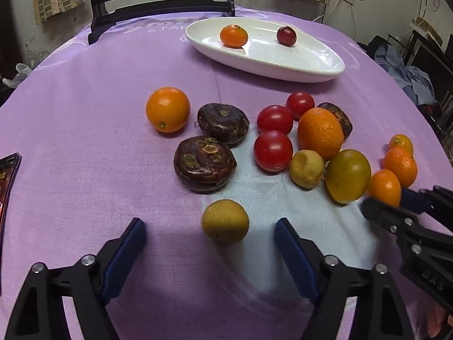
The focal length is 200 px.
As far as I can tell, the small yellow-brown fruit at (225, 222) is 10 cm from the camera.
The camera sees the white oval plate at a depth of 18 cm.
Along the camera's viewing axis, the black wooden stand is 35 cm out.
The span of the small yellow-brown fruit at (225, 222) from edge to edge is 3 cm.
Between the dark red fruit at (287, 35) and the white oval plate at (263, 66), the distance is 18 cm.
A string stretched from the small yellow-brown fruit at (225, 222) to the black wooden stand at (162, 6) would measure 51 cm.
